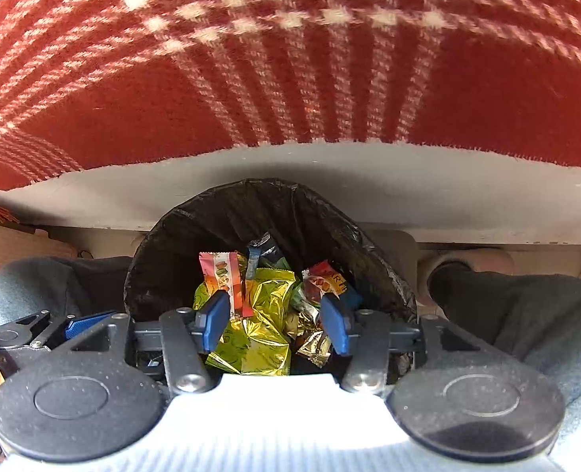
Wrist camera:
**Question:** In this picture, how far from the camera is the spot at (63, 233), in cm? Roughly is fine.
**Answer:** approximately 73 centimetres

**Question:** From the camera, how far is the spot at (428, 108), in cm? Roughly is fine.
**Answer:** approximately 9 centimetres

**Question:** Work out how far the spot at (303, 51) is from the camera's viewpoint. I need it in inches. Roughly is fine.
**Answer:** approximately 3 inches

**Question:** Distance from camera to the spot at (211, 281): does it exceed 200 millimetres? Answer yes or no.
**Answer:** yes

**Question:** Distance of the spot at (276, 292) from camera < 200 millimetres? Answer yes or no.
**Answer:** no

